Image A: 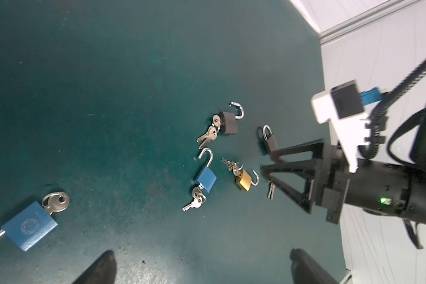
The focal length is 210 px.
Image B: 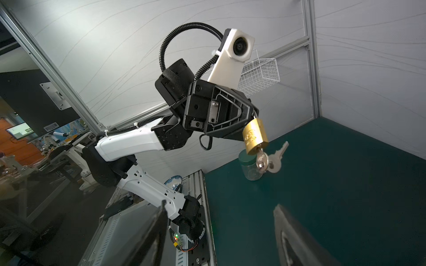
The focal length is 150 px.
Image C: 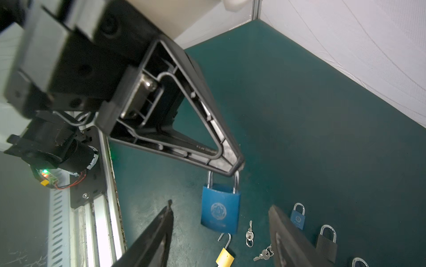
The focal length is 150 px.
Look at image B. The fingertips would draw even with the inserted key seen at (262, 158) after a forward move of 4.0 centimetres.
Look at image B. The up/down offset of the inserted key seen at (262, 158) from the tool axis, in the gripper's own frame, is 0.9 centimetres up.
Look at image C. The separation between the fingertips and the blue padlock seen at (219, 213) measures 0.5 centimetres.
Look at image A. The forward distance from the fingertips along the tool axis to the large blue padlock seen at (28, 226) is 4.9 centimetres.
